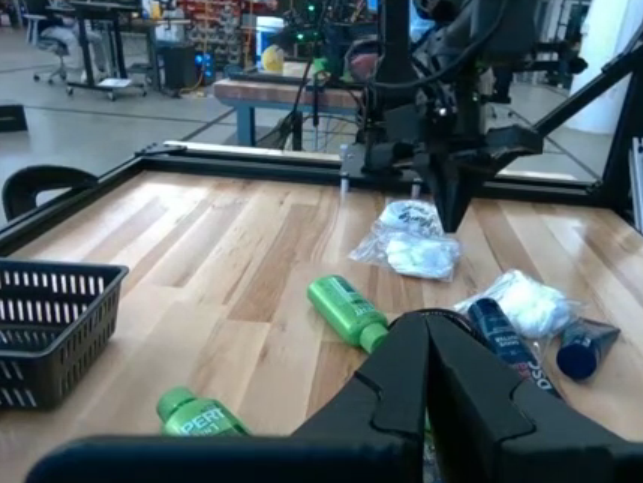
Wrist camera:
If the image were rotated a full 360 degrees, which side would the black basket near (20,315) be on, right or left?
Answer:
left
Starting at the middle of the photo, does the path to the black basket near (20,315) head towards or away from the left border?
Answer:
towards
